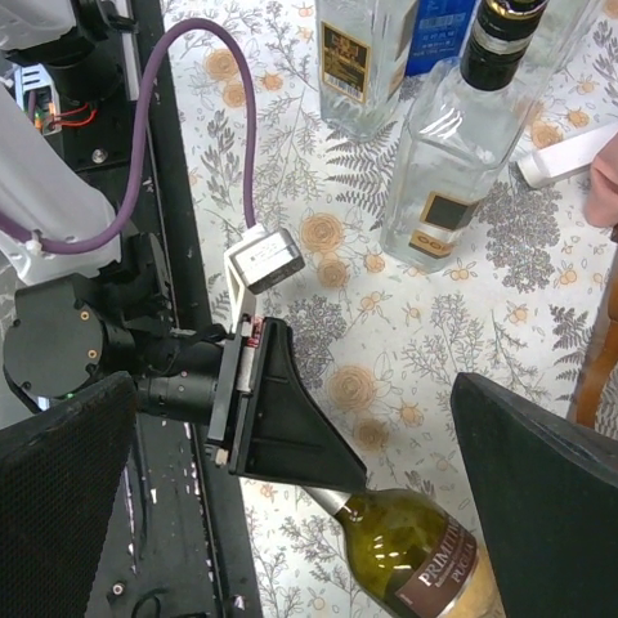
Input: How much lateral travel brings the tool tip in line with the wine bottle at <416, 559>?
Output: 7.0 centimetres to the right
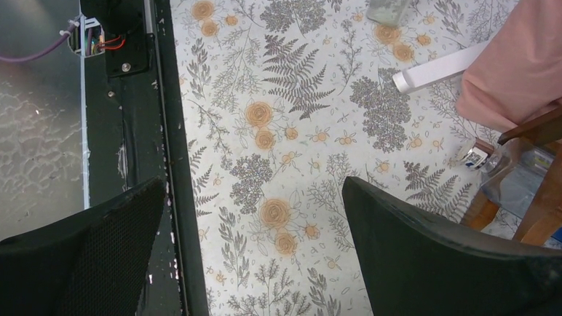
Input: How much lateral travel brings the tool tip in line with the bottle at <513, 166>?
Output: 29.0 centimetres to the right
